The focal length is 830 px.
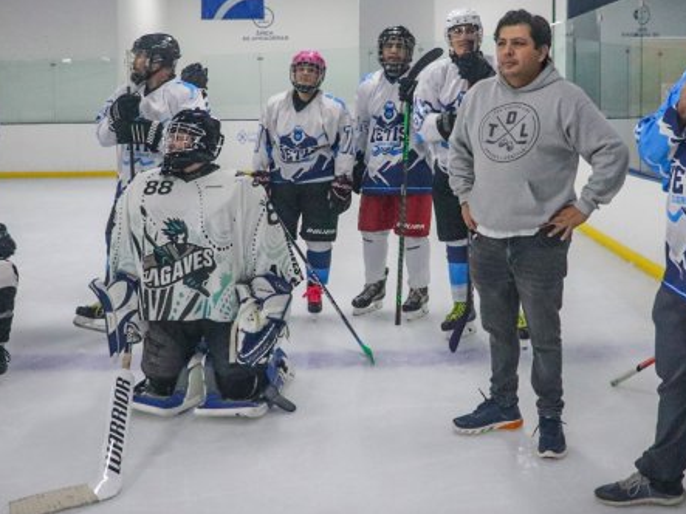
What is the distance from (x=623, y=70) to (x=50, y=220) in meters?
5.39

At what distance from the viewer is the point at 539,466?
2450mm

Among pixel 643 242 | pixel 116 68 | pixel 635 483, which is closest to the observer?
pixel 635 483

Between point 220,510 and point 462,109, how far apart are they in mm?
1350

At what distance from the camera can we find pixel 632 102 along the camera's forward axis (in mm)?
6551

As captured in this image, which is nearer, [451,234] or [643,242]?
[451,234]

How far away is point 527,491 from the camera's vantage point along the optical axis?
2293mm

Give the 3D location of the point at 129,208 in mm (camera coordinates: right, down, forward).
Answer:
(-701, -163, 2766)

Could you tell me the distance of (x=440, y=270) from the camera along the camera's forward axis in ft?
18.1

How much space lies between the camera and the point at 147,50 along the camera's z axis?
12.7ft

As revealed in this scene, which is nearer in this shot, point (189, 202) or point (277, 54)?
point (189, 202)

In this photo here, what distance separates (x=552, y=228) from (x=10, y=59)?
1221cm

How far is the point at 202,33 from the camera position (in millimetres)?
15172

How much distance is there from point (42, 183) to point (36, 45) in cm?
238

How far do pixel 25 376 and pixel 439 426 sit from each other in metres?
1.70

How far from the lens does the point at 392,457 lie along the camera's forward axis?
8.40 ft

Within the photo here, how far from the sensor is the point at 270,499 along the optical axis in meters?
2.29

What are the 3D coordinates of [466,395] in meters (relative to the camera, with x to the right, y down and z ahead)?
(0.46, 0.51, 3.08)

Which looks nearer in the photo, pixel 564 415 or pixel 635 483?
pixel 635 483

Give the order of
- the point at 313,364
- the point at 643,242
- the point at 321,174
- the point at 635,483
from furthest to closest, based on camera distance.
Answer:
the point at 643,242 → the point at 321,174 → the point at 313,364 → the point at 635,483

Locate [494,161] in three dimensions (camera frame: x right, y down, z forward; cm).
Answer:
(45, -28, 241)

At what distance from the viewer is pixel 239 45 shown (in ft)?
48.7

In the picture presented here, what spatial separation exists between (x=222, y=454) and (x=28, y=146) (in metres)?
11.2
